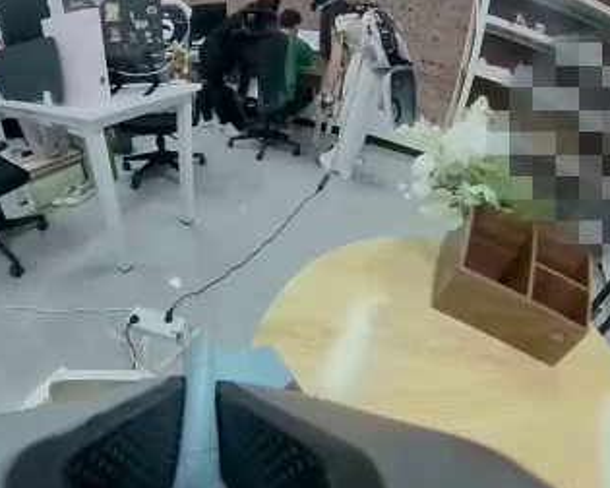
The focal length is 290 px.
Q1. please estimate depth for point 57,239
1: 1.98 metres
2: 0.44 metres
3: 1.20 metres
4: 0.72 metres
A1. 3

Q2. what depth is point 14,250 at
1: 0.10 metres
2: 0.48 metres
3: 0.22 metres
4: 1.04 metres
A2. 4

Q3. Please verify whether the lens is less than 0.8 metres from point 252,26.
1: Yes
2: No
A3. 2

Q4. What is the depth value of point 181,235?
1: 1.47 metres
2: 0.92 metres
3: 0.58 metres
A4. 1

